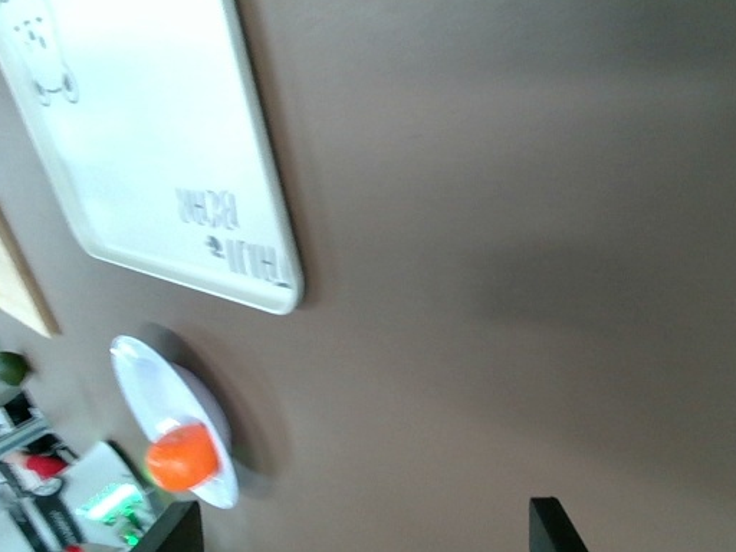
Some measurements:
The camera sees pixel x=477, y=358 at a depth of 30.5 centimeters.
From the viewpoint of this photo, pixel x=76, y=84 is 49.7 centimeters away.
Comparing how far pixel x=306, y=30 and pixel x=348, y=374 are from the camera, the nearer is pixel x=306, y=30.
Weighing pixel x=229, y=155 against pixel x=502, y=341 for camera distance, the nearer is pixel x=502, y=341.
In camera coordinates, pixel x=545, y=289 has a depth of 25.5 centimeters.
